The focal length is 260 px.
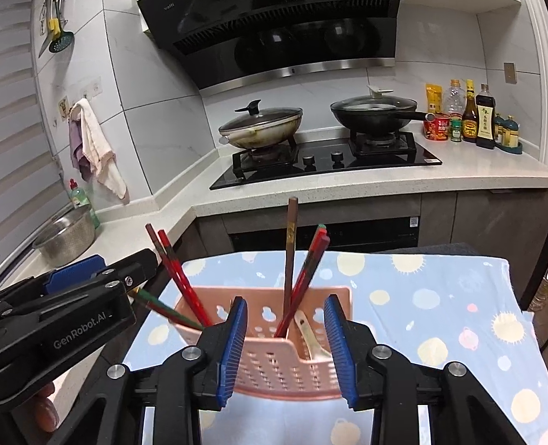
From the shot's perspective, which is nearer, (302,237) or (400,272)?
(400,272)

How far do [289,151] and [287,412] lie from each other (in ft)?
2.801

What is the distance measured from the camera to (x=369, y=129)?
2.652 feet

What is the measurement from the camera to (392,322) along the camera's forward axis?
1.115 feet

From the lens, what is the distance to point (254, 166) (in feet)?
3.043

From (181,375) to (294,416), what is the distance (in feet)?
0.889

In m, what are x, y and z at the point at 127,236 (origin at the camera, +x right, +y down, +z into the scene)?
(-0.445, 0.034, 0.694)

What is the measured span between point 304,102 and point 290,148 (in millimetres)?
314

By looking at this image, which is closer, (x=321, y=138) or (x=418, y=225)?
(x=418, y=225)

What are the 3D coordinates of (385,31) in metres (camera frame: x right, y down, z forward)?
(0.425, -0.770, 0.745)

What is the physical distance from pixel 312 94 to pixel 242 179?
57.2cm

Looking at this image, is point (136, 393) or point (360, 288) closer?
point (136, 393)

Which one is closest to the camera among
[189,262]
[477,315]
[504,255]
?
[477,315]

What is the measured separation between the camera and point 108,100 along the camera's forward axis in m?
0.636

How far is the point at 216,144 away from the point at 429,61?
3.744 ft

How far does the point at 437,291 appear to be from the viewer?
362 mm

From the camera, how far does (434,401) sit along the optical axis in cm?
5.5

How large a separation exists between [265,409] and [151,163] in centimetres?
79.4

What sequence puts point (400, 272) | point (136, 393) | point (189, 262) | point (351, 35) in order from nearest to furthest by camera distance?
1. point (136, 393)
2. point (400, 272)
3. point (189, 262)
4. point (351, 35)

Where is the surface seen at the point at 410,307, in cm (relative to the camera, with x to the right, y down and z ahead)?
(21.6, 13.2, 35.2)

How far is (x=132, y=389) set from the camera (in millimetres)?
60

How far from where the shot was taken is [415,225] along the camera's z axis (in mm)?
692

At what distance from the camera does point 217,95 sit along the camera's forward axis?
1.147 m
